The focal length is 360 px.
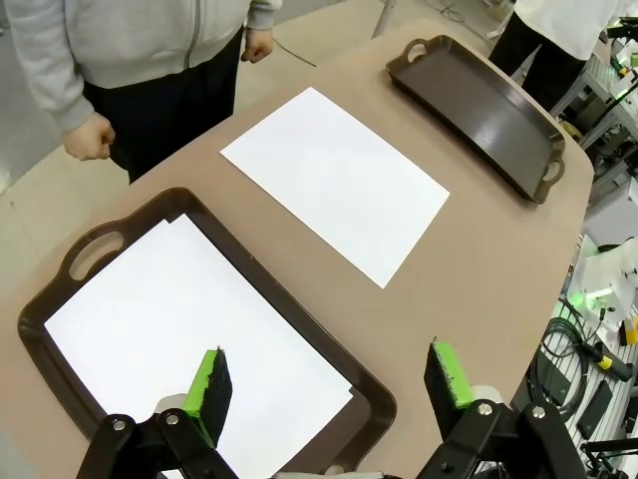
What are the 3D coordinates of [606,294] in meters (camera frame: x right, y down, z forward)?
(0.691, 0.135, 0.649)

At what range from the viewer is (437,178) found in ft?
1.840

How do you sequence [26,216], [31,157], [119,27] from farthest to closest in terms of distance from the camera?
[31,157]
[26,216]
[119,27]

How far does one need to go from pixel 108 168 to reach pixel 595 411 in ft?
6.421

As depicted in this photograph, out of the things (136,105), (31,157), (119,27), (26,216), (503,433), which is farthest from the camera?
(31,157)

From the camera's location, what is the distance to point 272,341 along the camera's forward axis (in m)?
0.402

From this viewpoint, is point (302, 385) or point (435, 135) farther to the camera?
point (435, 135)

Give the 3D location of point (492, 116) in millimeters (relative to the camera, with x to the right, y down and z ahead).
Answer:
(373, -257, 666)

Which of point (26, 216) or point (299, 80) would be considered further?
point (26, 216)

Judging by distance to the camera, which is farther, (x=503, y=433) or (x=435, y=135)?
(x=435, y=135)

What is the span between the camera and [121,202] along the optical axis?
0.428 meters

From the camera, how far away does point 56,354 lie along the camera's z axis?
1.091 feet

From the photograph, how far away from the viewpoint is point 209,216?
1.388 ft

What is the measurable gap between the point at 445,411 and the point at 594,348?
32.89 inches

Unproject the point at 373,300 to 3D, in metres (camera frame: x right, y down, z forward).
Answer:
(0.073, 0.080, 0.451)

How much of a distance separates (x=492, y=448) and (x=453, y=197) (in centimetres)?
51.4

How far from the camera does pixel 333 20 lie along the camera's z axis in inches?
87.06

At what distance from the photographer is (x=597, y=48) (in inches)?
52.53

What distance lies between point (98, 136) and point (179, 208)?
0.241 m

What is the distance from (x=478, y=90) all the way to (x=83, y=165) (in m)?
1.610

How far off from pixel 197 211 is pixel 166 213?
0.042 m

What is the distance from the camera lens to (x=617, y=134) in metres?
1.820

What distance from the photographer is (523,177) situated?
0.613 meters
